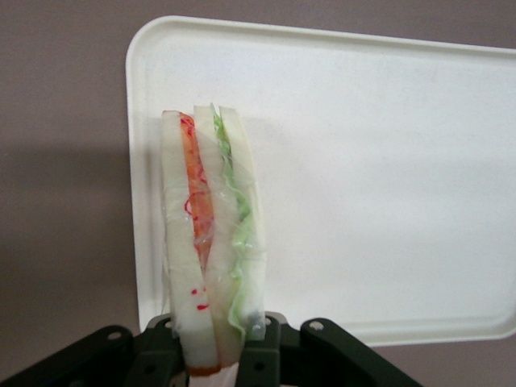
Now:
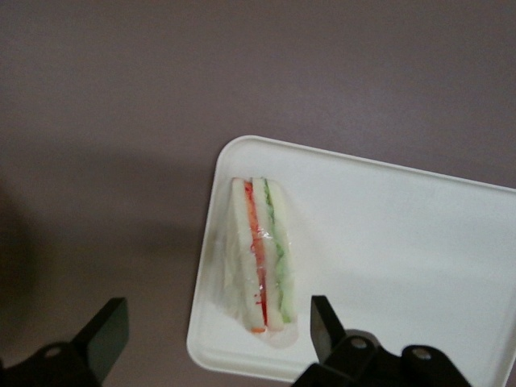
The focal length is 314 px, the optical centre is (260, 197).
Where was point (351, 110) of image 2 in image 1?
out of view
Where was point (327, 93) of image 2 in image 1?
out of view
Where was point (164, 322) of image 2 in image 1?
[106, 310]
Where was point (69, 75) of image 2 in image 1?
out of view
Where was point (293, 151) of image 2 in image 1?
[236, 38]
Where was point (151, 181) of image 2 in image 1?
[33, 113]
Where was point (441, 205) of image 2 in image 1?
[446, 91]
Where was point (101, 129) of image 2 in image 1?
out of view
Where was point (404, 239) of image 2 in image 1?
[403, 144]
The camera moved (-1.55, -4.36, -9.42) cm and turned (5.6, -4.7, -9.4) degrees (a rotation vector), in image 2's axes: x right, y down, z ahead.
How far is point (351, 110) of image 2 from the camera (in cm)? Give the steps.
In image 1: out of view, so can't triangulate
Estimated depth ≈ 32.3 cm
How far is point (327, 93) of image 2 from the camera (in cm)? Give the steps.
In image 1: out of view, so can't triangulate
Estimated depth ≈ 32.0 cm
